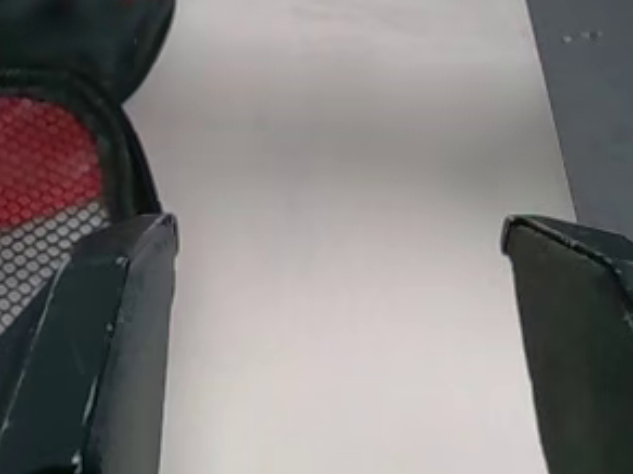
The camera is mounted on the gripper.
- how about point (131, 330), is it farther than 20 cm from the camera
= No.
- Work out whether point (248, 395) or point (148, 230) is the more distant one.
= point (248, 395)
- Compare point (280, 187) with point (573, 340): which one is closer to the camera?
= point (573, 340)
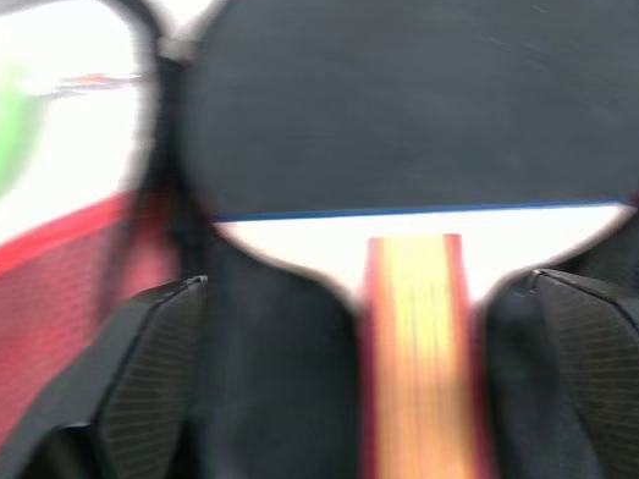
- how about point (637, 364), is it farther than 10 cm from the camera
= No.
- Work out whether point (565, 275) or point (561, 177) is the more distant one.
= point (561, 177)
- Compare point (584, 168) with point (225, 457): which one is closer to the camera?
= point (225, 457)
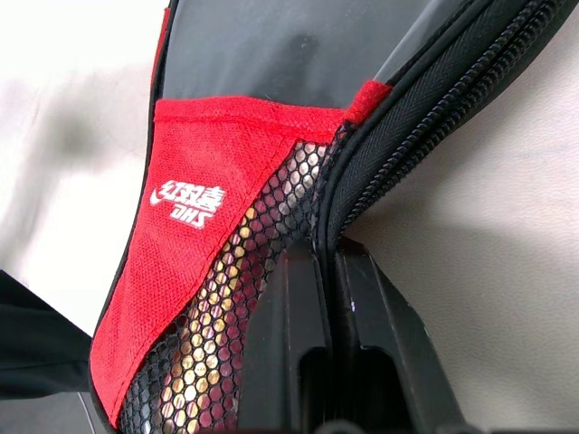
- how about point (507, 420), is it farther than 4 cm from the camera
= Yes.
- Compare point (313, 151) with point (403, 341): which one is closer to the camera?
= point (403, 341)
